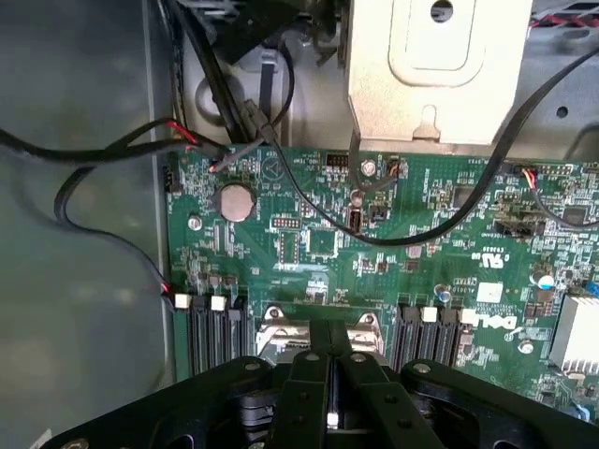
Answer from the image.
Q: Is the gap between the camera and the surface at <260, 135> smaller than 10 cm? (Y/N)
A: N.
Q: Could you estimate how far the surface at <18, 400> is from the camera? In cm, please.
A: 11.5
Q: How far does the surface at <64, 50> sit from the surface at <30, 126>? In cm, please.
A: 3.3
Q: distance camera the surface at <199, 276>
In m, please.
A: 0.220
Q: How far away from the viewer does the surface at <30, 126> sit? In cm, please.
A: 11.9
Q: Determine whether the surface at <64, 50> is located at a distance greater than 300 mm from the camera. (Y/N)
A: N.
